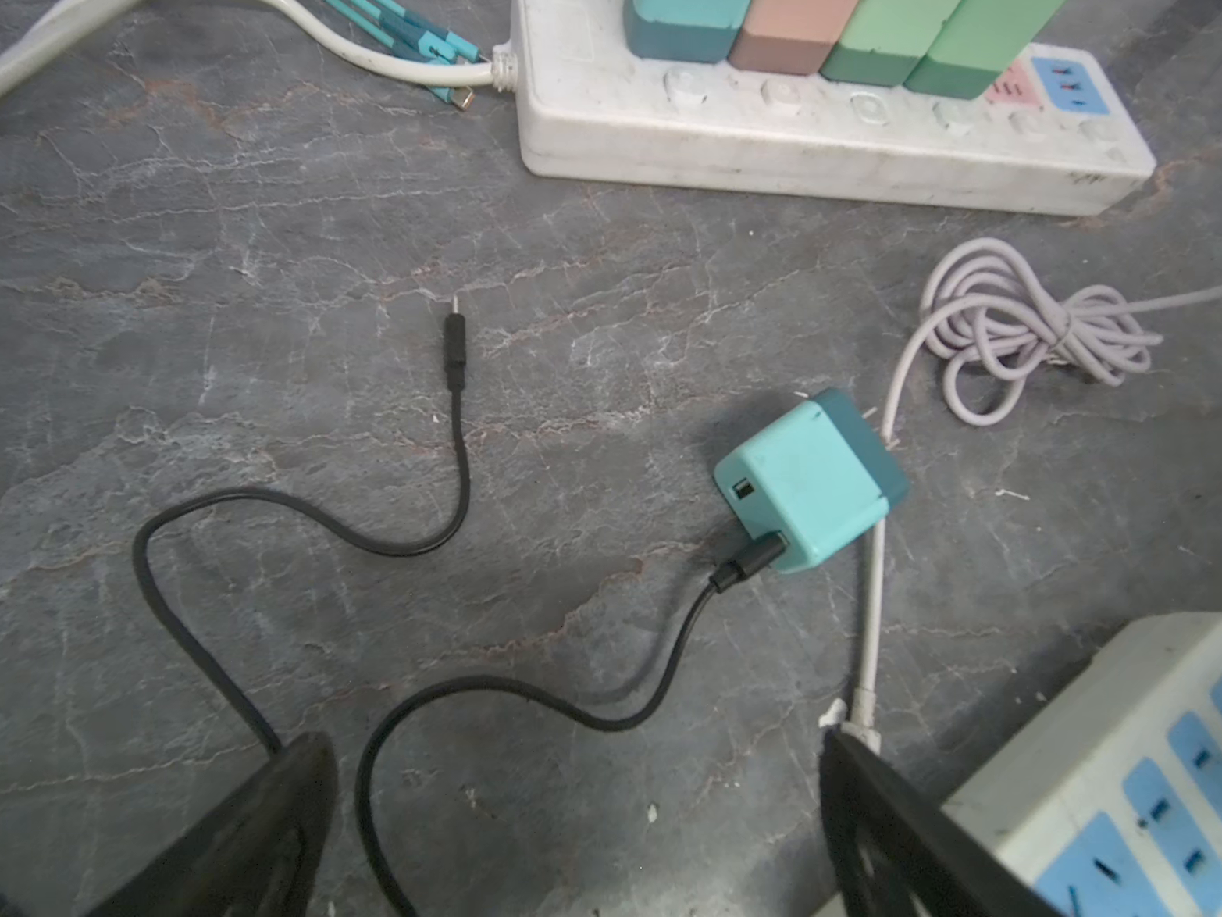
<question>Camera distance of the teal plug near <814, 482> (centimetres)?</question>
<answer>The distance between the lens and the teal plug near <814, 482> is 16.0 centimetres.</answer>
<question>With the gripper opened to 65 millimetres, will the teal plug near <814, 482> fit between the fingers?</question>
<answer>Yes.</answer>
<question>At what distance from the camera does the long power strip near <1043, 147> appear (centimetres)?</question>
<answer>Measured from the camera, the long power strip near <1043, 147> is 23.5 centimetres away.</answer>
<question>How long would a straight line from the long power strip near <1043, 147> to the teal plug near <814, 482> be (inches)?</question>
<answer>Straight-line distance, the long power strip near <1043, 147> to the teal plug near <814, 482>: 8.2 inches.</answer>
